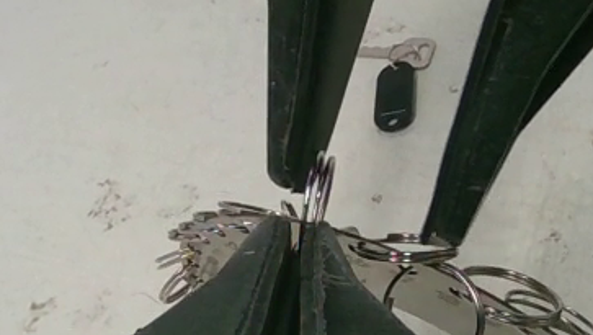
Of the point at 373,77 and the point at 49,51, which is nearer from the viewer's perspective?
the point at 373,77

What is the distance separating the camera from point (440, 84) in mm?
386

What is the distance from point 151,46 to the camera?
492 millimetres

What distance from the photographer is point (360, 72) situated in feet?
1.346

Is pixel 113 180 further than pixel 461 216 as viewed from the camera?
Yes

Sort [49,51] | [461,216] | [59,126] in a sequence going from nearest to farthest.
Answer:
[461,216], [59,126], [49,51]

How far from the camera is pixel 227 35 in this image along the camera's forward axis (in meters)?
0.471

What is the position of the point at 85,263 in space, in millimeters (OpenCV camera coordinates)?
(-114, 52, 389)

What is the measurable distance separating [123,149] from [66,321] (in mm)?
113

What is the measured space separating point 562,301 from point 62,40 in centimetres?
40.2

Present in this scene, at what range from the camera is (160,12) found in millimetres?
513

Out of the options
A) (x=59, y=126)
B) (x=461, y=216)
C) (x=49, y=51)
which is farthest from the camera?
(x=49, y=51)

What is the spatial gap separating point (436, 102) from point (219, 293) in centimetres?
29.7

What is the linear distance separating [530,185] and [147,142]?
226mm

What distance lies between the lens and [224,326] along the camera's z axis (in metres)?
0.088

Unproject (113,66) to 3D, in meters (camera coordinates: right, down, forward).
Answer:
(-0.126, -0.070, 0.492)

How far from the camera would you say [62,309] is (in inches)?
14.77

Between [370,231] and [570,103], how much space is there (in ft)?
0.395

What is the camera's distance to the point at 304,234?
138 millimetres

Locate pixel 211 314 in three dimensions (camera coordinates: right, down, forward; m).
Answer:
(-0.011, 0.019, 0.092)

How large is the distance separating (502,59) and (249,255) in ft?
0.177

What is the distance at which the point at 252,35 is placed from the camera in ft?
1.518
